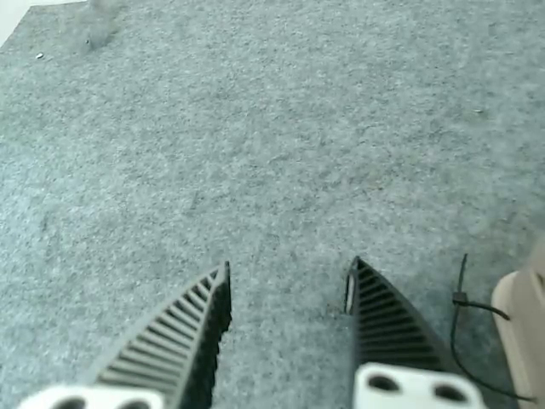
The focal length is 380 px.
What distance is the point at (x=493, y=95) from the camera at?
~24.0 centimeters
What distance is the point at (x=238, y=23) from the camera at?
~34.3 centimeters
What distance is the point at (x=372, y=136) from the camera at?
~24.3 centimeters
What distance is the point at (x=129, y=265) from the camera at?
~22.9 centimeters
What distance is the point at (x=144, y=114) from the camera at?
~30.2 centimeters
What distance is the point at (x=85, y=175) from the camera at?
~28.0 centimeters
